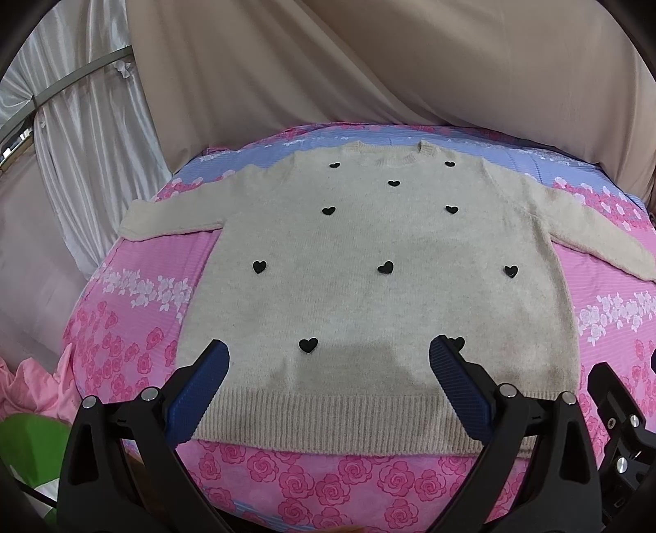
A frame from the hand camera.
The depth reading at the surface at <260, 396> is 8.8 in.
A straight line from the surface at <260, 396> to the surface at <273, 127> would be 27.3 in long.
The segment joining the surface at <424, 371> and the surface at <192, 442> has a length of 10.2 in.
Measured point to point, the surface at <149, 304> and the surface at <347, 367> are 12.8 in apart.
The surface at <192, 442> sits 7.8 in from the camera.
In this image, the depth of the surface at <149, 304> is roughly 13.1 in.
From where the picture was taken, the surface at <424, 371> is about 8.5 in away.
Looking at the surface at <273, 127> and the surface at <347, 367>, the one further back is the surface at <273, 127>.
